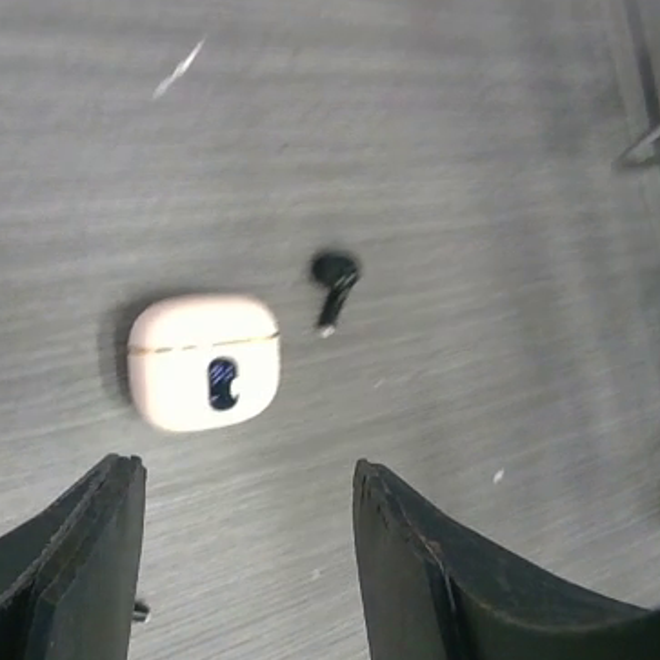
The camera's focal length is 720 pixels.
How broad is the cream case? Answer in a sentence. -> The physical width of the cream case comes out to 53 mm.
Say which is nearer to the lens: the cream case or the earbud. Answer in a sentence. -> Of the cream case and the earbud, nearest the camera position is the cream case.
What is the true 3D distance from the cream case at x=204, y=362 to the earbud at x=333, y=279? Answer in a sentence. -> The earbud lies at a distance from the cream case of about 69 mm.
